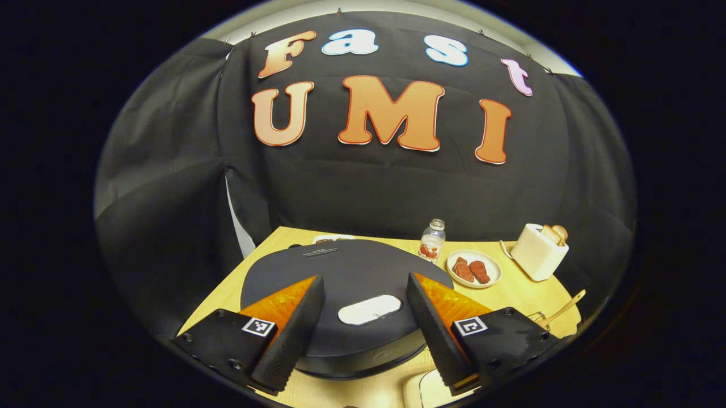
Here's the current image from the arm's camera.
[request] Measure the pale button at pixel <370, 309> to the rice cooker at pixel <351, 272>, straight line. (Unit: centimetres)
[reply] 6.2 cm
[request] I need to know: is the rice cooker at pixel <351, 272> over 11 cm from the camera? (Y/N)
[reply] Y
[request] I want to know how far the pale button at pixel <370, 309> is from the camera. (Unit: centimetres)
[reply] 12.6 cm
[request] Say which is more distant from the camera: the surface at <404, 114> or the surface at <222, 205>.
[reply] the surface at <222, 205>
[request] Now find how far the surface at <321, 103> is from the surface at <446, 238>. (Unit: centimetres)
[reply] 80.9 cm
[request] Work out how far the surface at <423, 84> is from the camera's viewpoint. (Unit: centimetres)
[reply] 48.5 cm
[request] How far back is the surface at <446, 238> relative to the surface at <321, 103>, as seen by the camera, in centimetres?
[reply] 16.9 cm
